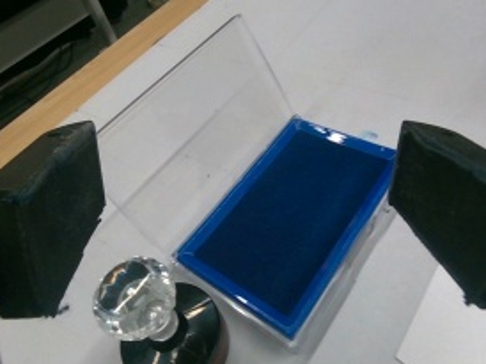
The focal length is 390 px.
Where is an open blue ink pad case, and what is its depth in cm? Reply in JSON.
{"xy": [295, 222], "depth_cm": 22.5}
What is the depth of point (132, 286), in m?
0.15
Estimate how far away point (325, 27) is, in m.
0.38
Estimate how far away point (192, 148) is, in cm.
28.2
